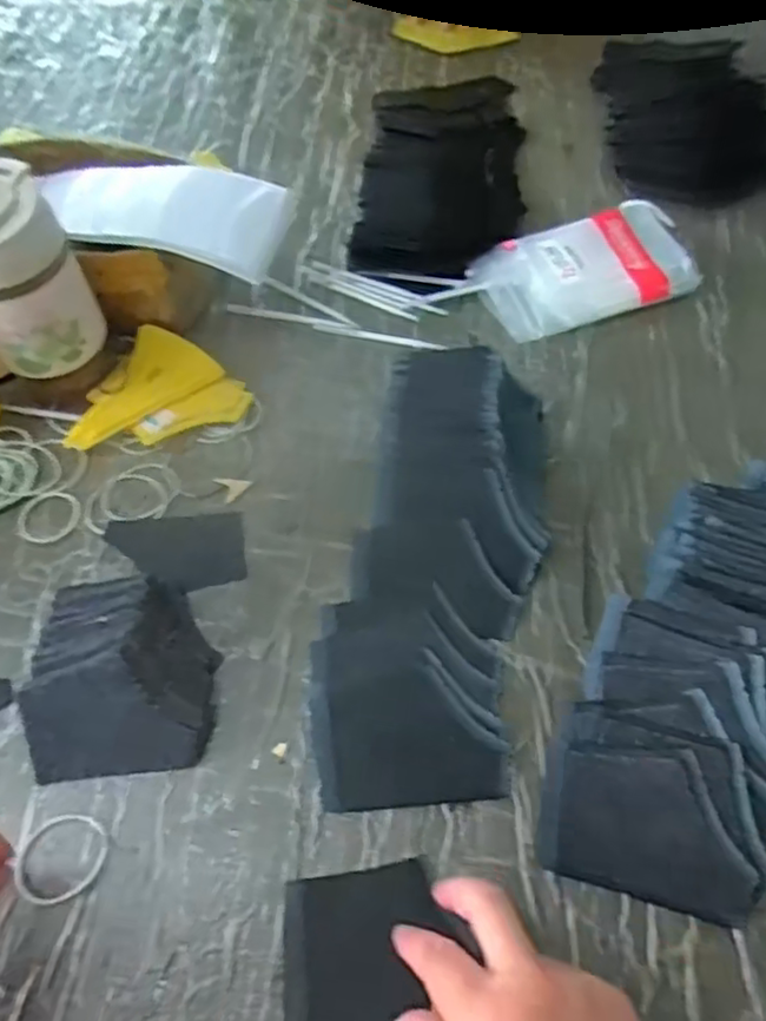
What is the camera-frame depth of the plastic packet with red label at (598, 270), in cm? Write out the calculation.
Edge pixels: (485, 305), (678, 241)
Real span across the line of sight ≈ 17.0 cm
Apparent span = √((678 − 485)² + (305 − 241)²) = 203 px
Focal length ≈ 750 px
Depth = focal length × real span / apparent span = 750 × 17.0 / 203 = 62.8 cm
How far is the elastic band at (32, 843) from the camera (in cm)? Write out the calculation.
Edge pixels: (23, 899), (100, 822)
Real span across the line of sight ≈ 5.8 cm
Apparent span = √((100 − 23)² + (899 − 822)²) = 109 px
Depth = focal length × real span / apparent span = 750 × 5.8 / 109 = 39.9 cm
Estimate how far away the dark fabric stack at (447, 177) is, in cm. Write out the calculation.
Edge pixels: (453, 83), (453, 279)
Real span across the line of sight ≈ 19.1 cm
Apparent span = 279 − 83 = 196 px
Depth = focal length × real span / apparent span = 750 × 19.1 / 196 = 73.1 cm
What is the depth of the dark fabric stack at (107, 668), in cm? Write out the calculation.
Edge pixels: (119, 578), (119, 775)
Real span across the line of sight ≈ 11.6 cm
Apparent span = 775 − 578 = 197 px
Depth = focal length × real span / apparent span = 750 × 11.6 / 197 = 44.2 cm
